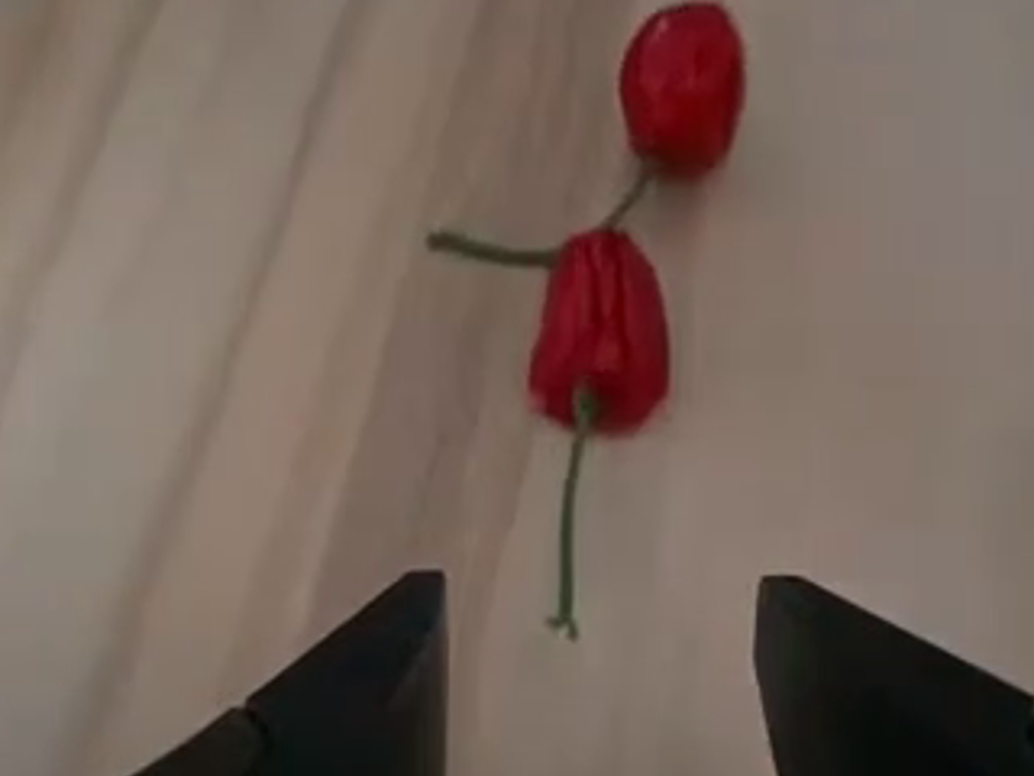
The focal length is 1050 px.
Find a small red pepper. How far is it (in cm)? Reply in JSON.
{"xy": [683, 56], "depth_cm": 16.2}
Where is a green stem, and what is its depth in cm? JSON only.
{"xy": [560, 619], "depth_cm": 14.9}
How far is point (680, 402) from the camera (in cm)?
16.3
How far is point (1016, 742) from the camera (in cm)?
6.9
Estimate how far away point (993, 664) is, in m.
0.145
